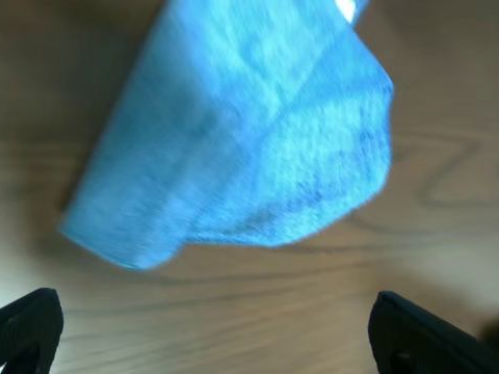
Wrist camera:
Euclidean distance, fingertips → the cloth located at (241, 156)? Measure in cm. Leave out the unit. 14.3
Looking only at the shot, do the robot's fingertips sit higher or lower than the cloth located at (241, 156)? lower
